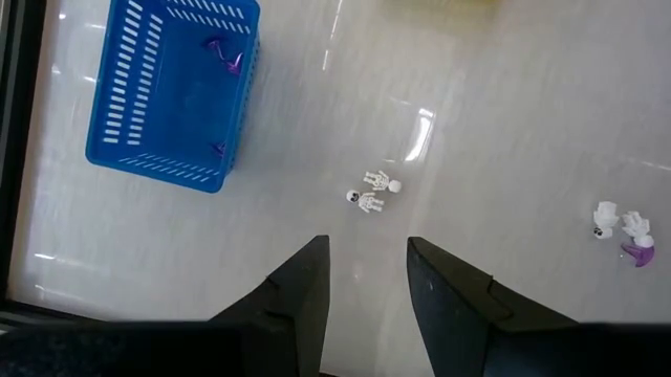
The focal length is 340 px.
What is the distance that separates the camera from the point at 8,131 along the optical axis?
1.030 ft

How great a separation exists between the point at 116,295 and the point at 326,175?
0.808ft

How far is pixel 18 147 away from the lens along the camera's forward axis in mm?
325

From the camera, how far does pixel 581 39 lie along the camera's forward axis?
0.30m

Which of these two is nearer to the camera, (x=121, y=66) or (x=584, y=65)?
(x=121, y=66)

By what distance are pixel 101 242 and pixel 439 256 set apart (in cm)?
36.3

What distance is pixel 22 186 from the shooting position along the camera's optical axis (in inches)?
13.13

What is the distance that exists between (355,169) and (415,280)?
0.755 ft

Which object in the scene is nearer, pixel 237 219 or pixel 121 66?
pixel 121 66

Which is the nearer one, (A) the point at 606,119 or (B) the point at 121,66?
(B) the point at 121,66

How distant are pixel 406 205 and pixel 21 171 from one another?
378mm

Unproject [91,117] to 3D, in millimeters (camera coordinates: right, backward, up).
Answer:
(-194, -264, 58)

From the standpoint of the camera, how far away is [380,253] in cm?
32.7

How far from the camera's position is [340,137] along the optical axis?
0.32 meters

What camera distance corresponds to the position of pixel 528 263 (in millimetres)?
323

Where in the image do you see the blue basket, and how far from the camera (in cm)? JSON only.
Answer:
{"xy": [172, 94], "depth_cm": 31.5}

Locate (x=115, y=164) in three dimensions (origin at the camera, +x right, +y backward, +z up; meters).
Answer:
(-0.178, -0.269, 0.021)

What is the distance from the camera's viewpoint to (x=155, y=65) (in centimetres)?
30.9
